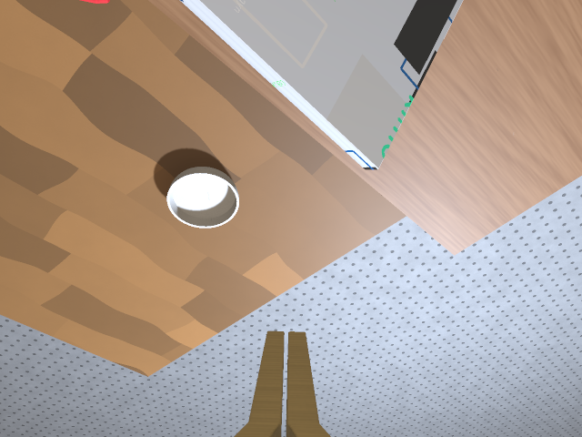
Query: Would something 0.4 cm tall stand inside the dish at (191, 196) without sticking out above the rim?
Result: yes
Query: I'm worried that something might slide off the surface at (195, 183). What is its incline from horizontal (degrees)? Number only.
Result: 0
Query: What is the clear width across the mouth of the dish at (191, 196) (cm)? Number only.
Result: 4.8
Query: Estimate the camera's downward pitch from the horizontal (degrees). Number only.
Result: 48
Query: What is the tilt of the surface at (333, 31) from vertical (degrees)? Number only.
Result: 46
